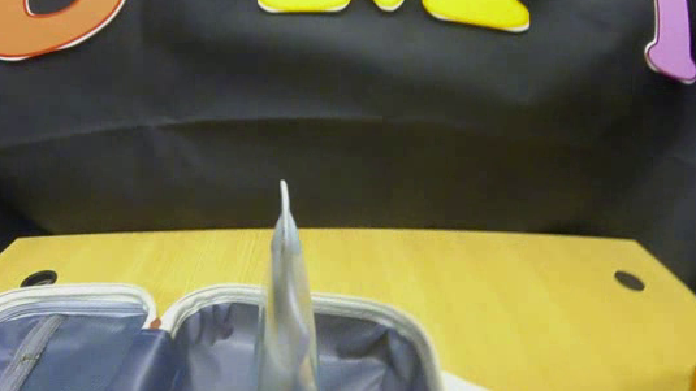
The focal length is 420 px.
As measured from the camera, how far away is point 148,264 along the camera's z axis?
0.47m

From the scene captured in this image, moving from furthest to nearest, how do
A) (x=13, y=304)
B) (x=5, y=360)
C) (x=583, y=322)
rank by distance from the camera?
(x=583, y=322) > (x=13, y=304) > (x=5, y=360)

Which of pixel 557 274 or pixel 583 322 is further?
pixel 557 274

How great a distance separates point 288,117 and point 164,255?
258 mm

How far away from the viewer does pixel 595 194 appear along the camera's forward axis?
59.8 centimetres

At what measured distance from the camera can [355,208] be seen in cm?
57.7

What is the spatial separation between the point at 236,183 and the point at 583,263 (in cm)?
52.6

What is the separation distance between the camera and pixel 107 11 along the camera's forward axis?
42.7 cm

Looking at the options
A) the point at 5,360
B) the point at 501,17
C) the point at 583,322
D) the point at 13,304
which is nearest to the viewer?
the point at 5,360

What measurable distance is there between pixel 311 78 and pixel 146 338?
0.38 meters

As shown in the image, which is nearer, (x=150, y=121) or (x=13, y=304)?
(x=13, y=304)

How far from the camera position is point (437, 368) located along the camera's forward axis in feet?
0.86

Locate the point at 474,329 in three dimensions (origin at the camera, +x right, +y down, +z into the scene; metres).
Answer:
(0.136, 0.151, 0.396)

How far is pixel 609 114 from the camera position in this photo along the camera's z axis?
0.54 m

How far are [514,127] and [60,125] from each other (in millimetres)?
620

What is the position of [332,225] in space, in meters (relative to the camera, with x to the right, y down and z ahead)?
(-0.022, 0.048, 0.585)

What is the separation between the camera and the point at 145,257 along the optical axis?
49.0 cm

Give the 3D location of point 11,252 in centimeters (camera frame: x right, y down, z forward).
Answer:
(-51.6, 6.3, 48.0)

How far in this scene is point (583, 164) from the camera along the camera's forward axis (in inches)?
22.48

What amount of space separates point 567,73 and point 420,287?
408 millimetres

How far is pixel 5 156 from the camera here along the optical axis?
18.46 inches

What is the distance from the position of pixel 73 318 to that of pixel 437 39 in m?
0.54

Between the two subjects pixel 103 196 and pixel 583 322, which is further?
pixel 103 196
